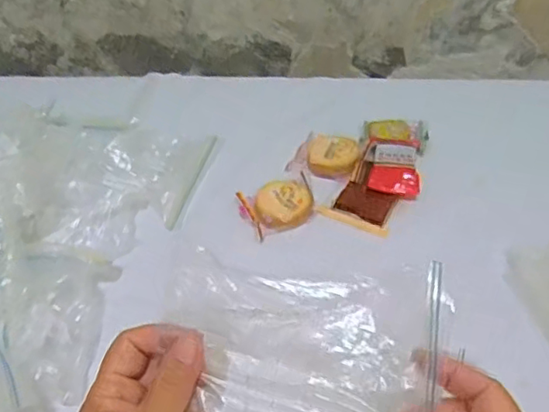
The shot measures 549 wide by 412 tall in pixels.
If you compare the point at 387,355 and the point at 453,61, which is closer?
the point at 387,355

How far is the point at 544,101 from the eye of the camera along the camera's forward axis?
610 mm

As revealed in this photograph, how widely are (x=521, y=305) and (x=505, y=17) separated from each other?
1.564 ft

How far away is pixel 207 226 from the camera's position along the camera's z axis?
508 millimetres

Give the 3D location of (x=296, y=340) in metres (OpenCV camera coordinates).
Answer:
(0.011, 0.069, 0.291)

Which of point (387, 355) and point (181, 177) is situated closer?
point (387, 355)

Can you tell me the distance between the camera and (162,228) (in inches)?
19.97

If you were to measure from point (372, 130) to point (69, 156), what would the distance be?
30.0 cm

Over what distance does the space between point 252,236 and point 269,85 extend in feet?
0.780

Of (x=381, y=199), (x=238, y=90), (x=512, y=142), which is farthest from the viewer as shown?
(x=238, y=90)

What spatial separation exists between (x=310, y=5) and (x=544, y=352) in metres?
0.548

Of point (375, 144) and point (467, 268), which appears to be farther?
point (375, 144)

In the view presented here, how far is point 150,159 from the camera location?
545mm

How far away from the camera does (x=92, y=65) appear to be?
0.877 meters

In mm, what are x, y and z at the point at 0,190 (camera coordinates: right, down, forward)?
(-214, -12, 444)

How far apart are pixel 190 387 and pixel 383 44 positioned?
641mm

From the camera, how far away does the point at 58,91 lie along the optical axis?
611mm

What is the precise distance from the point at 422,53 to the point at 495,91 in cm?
21.4

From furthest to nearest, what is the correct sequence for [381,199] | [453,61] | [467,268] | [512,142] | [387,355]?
1. [453,61]
2. [512,142]
3. [381,199]
4. [467,268]
5. [387,355]

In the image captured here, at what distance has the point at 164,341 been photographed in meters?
0.304

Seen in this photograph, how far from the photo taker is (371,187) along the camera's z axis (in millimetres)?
524

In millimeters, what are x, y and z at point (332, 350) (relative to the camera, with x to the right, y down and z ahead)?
(29, 74, 291)

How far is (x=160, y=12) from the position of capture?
803mm
